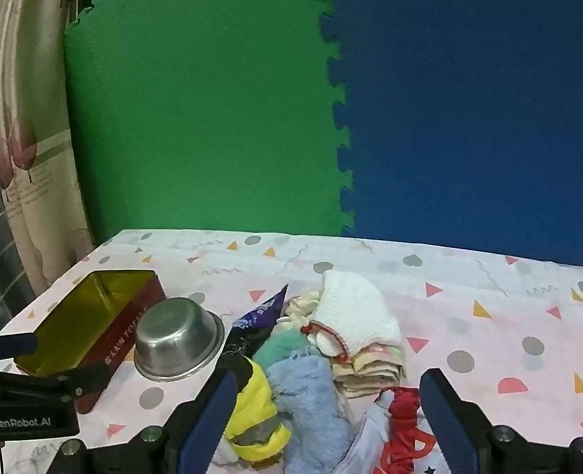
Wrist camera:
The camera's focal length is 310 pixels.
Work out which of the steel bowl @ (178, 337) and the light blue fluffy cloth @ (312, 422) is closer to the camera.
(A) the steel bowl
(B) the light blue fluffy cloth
B
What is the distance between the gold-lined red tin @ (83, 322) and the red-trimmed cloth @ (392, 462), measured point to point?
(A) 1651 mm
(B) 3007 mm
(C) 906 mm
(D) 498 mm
D
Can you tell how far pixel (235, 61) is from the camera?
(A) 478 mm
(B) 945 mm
A
